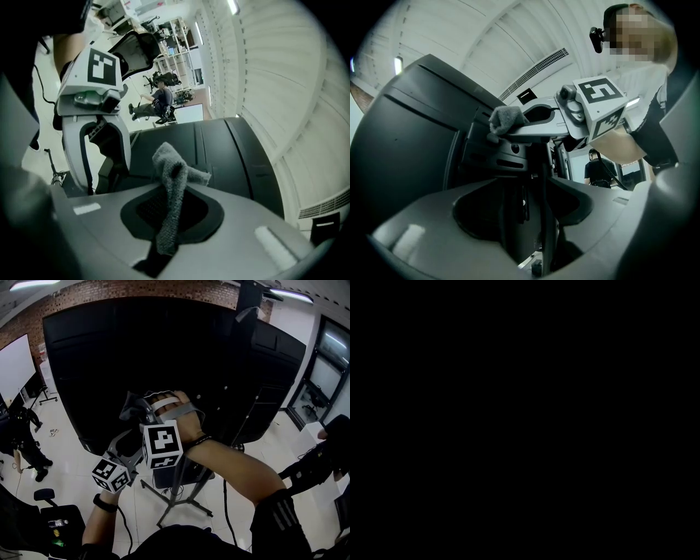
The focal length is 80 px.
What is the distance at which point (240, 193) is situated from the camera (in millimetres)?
149

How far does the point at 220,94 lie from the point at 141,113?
134.65 inches

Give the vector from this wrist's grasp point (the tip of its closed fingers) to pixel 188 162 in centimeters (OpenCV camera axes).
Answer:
(4.5, 1.7, 14.0)

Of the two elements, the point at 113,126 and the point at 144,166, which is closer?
the point at 113,126

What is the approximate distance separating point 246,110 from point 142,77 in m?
3.434

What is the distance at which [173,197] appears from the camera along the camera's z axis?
0.076 m

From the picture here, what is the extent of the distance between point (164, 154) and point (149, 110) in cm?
181.4

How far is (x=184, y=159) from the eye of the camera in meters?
0.257

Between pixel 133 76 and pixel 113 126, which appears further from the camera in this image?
pixel 133 76

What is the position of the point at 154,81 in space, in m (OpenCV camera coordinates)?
(-0.684, -1.950, 2.405)

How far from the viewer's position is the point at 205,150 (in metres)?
0.261

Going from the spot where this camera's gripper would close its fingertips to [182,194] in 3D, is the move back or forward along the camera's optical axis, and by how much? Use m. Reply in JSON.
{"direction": "back", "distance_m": 0.028}

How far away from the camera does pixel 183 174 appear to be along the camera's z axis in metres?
0.088

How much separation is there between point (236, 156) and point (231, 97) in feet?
11.002

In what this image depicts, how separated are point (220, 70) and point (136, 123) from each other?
3.665 meters

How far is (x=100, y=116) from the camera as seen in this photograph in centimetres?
10.2

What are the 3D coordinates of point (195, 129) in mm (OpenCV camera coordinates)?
(85, -44, 342)

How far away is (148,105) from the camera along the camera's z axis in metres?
1.691

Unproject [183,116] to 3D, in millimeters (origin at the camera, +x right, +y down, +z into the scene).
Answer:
(251, -734, 2511)

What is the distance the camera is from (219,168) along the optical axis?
0.207 meters

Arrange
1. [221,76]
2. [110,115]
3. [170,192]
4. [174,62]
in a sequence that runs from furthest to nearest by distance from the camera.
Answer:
[174,62] > [221,76] > [110,115] > [170,192]

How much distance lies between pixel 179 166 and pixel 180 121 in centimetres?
263.9

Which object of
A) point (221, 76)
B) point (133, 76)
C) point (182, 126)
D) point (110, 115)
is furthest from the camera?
point (221, 76)

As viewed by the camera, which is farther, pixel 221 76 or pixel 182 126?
pixel 221 76

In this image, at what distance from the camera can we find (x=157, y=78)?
7.635 feet

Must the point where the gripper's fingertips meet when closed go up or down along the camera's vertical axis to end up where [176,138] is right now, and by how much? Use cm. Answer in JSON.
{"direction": "up", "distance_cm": 5.8}

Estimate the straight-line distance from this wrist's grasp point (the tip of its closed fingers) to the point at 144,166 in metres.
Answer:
0.211
